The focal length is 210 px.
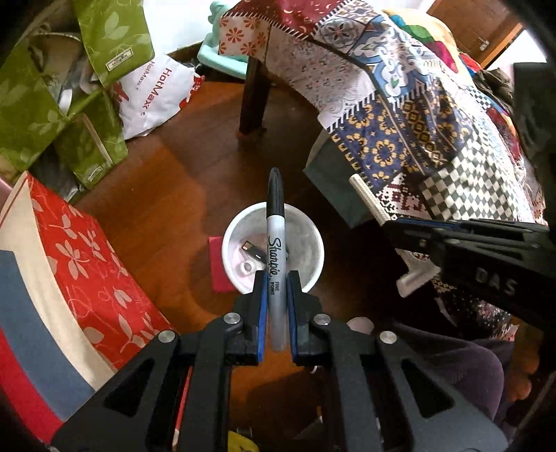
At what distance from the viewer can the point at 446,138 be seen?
23.1cm

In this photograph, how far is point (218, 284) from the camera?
507mm

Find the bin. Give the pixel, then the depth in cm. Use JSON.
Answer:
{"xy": [315, 243], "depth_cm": 40.5}

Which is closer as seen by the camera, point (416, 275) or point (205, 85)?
point (416, 275)

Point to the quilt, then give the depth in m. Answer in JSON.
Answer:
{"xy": [410, 145], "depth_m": 0.270}

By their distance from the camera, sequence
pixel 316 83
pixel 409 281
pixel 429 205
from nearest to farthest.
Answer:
1. pixel 409 281
2. pixel 429 205
3. pixel 316 83

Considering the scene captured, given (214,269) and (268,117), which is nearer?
(214,269)

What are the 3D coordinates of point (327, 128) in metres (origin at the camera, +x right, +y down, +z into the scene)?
(0.065, -0.126, 0.258)

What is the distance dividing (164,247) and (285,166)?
16.82 inches

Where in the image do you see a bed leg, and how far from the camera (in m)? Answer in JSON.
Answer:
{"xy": [254, 97], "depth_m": 0.494}

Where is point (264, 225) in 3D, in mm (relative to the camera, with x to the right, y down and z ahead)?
(-32, 2, 481)

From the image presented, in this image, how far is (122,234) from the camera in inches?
19.11

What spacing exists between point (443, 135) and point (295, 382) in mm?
663

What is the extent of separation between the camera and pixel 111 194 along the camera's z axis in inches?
19.73

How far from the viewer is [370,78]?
8.50 inches

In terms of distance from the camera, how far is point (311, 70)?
0.950ft

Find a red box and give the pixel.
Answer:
(94, 264)

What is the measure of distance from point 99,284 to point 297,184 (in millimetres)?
579

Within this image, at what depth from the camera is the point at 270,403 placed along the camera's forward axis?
1.469 feet

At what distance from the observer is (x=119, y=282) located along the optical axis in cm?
35.8

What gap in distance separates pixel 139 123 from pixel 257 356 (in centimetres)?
73.9
